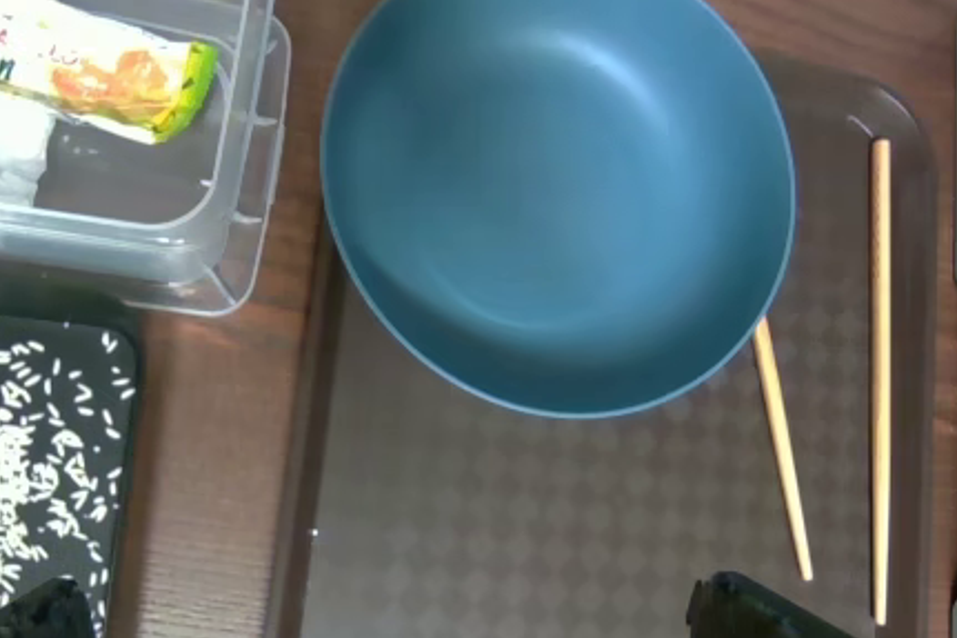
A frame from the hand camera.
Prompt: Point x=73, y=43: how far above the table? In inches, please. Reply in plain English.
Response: Point x=73, y=43 is 0.8 inches above the table.

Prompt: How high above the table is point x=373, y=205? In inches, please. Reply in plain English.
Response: Relative to the table, the height of point x=373, y=205 is 0.6 inches.

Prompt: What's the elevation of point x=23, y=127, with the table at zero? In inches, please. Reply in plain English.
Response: Relative to the table, the height of point x=23, y=127 is 0.6 inches.

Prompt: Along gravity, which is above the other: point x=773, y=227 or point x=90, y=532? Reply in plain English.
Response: The one that's higher is point x=773, y=227.

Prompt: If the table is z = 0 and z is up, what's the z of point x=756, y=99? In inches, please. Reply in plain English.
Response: Measured up from the table, point x=756, y=99 is at 2.0 inches.

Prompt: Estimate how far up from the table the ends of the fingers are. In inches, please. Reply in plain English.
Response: To bring its tips level with the table, the hand must descend 8.5 inches.

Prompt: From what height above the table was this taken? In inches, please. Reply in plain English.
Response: The camera is 12.4 inches above the table.

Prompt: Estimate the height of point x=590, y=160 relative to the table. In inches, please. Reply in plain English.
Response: Measured up from the table, point x=590, y=160 is at 0.0 inches.

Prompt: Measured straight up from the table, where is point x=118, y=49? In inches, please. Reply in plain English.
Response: Relative to the table, the height of point x=118, y=49 is 0.8 inches.

